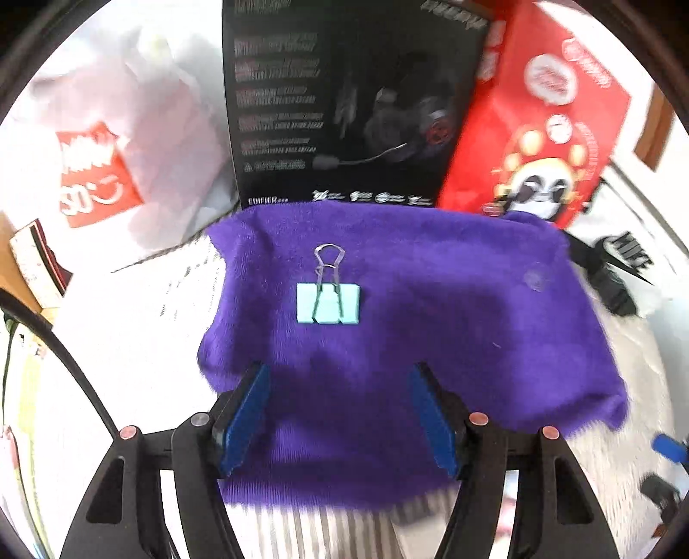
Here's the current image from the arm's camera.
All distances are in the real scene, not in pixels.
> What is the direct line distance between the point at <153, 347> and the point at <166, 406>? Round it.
approximately 5 cm
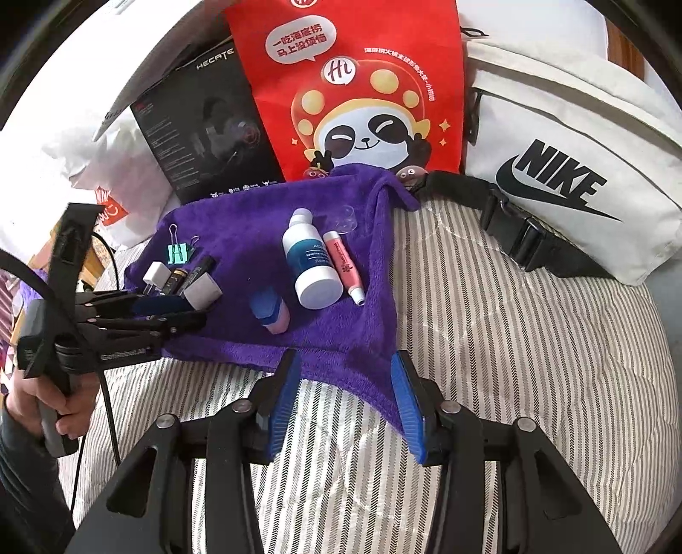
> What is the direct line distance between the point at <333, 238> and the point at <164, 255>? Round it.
approximately 26 cm
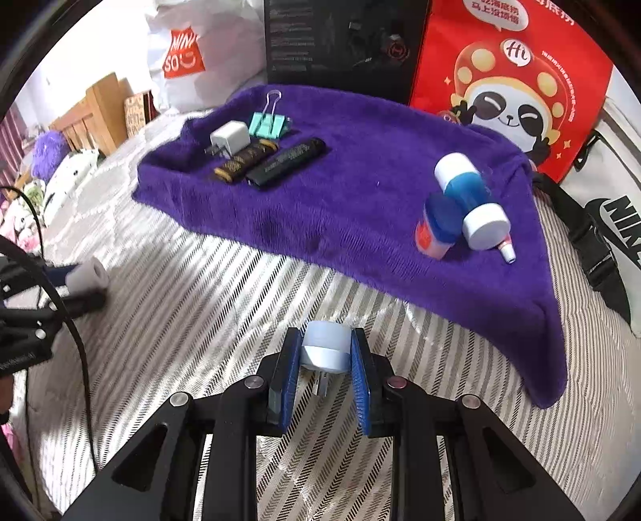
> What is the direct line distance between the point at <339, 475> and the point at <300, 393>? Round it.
approximately 5 cm
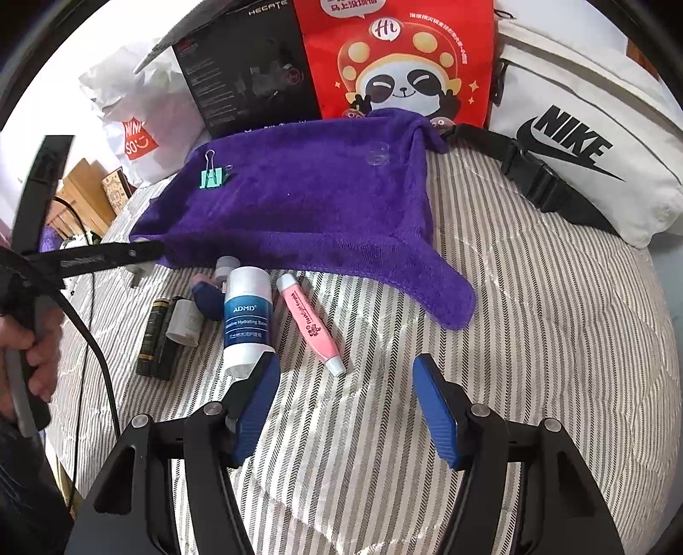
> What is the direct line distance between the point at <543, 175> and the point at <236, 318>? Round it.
approximately 30 cm
